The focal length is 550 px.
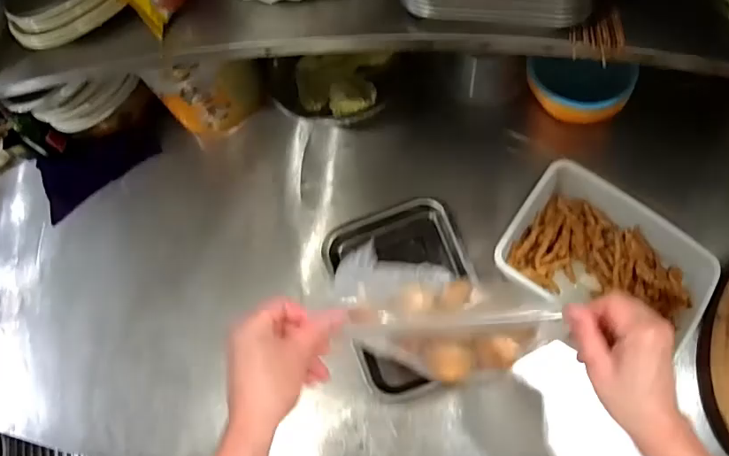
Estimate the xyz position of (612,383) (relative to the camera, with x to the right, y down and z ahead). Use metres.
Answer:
(0.198, 0.123, 0.395)

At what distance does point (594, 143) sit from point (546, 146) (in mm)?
82

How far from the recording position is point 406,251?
0.769 m

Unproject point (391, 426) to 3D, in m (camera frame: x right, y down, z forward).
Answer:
(0.033, 0.265, 0.700)

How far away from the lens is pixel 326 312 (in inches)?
18.81

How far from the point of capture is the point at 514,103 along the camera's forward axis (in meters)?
0.834

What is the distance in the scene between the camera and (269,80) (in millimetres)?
871

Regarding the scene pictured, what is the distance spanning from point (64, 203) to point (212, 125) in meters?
0.332

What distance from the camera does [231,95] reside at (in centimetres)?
84.9

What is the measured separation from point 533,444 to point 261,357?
42.8 cm

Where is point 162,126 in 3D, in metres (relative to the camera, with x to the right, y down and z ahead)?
(-0.369, -0.188, 0.936)

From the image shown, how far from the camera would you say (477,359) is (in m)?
0.518

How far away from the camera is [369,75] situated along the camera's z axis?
0.889m

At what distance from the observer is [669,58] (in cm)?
49.0

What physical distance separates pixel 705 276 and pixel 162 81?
0.826 meters

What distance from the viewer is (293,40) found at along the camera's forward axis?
57.1cm
